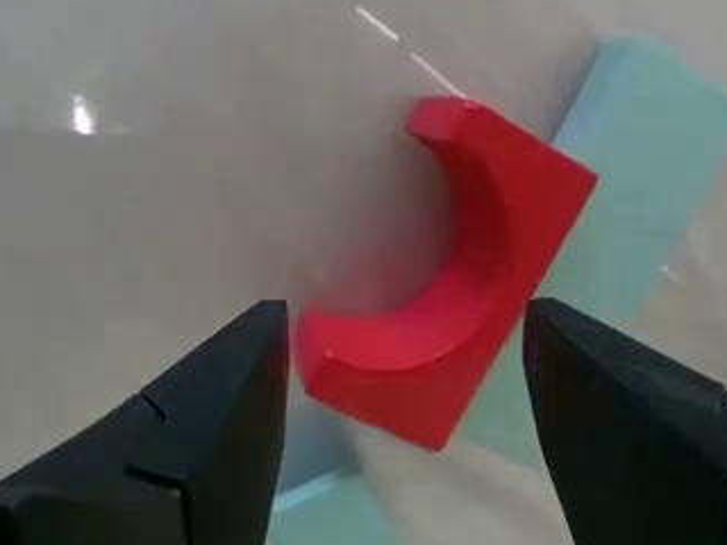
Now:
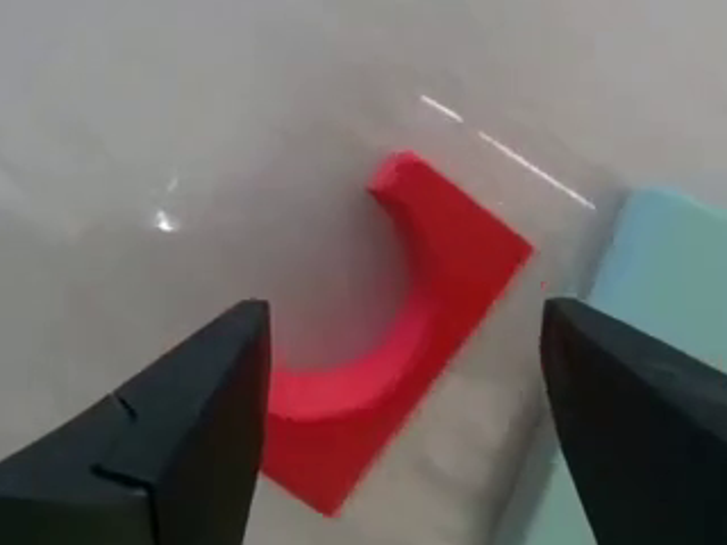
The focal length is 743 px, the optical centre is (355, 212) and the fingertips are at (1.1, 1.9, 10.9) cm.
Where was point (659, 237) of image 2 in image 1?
[633, 94]
